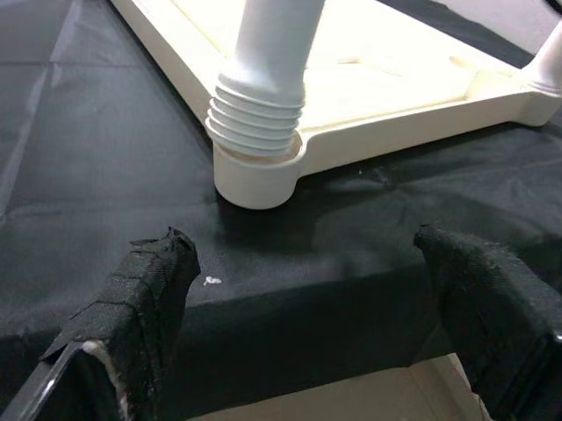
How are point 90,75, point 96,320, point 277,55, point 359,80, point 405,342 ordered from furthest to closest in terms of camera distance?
1. point 359,80
2. point 90,75
3. point 405,342
4. point 277,55
5. point 96,320

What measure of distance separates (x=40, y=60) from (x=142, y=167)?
0.160 metres

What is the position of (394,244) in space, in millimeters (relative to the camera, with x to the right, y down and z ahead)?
(59, 17, 189)

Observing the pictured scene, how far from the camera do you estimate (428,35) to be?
38.1 centimetres

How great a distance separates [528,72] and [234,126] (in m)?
0.309

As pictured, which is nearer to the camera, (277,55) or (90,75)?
(277,55)

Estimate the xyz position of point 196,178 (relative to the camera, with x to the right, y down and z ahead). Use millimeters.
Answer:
(-48, -19, 200)

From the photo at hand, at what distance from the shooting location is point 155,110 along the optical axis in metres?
0.247

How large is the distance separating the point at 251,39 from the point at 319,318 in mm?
131

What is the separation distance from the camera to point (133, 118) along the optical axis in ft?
0.772

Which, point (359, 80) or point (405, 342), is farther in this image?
point (359, 80)

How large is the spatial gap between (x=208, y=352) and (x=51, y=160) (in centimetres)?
13.5

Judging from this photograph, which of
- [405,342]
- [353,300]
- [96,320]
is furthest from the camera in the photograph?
[405,342]

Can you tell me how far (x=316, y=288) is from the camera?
0.164m

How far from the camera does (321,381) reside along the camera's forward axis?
0.706 ft

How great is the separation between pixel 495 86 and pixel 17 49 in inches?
16.00

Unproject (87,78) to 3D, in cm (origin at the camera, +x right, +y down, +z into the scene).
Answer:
(-14.6, -10.0, 26.5)

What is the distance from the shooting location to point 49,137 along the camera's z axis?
209 mm

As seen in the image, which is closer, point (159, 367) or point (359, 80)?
point (159, 367)

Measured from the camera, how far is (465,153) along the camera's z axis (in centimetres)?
27.2

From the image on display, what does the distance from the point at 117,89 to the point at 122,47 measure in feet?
0.258

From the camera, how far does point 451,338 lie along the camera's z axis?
0.085m

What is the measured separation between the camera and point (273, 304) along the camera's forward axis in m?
0.159
